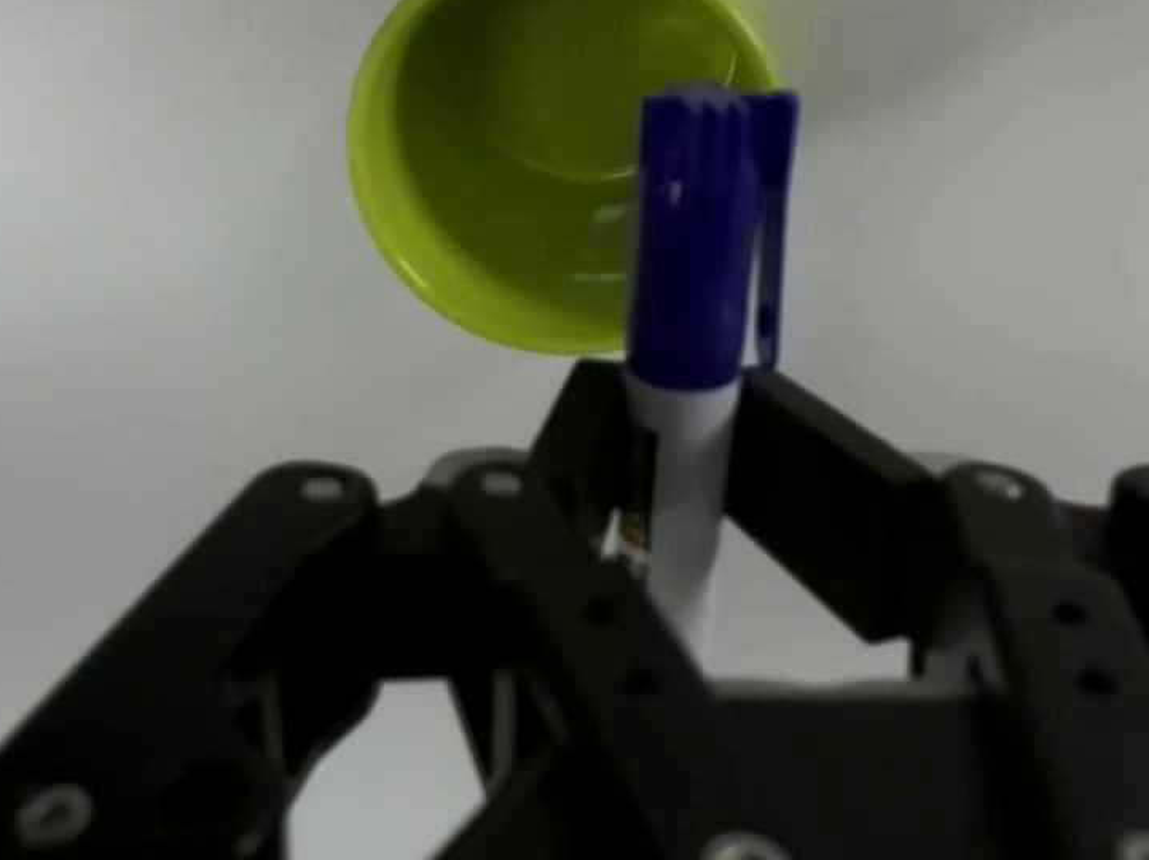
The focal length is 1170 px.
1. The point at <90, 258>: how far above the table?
Measured up from the table, the point at <90, 258> is at 0.0 cm.
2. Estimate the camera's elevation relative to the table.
The camera is 30.9 cm above the table.
